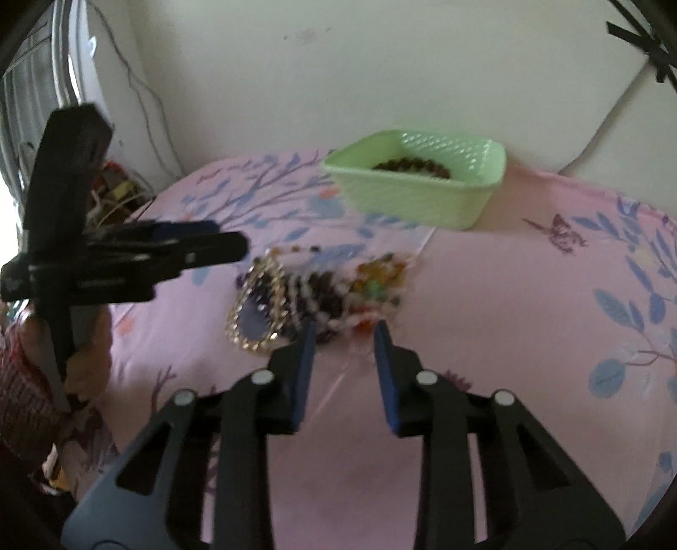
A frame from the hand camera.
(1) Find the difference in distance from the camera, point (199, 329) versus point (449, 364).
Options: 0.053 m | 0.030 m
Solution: 0.053 m
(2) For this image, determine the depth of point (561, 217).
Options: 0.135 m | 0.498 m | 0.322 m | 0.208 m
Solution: 0.208 m
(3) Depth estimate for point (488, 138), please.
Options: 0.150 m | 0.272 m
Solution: 0.272 m
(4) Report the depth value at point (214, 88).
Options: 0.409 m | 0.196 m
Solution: 0.409 m
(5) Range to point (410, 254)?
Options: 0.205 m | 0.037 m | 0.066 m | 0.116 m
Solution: 0.205 m
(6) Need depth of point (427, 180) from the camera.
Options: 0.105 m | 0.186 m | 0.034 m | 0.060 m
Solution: 0.186 m
